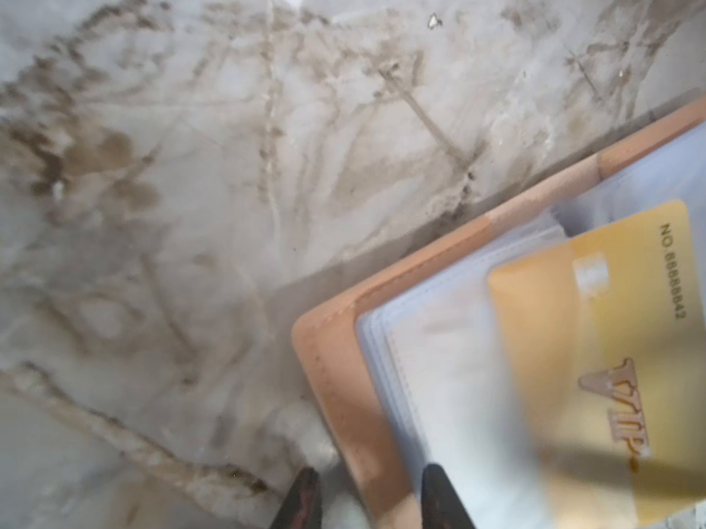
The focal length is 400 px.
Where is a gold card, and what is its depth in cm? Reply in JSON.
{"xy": [598, 305], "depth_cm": 10.2}
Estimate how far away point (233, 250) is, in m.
0.087
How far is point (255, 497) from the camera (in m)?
0.091
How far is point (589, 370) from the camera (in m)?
0.105
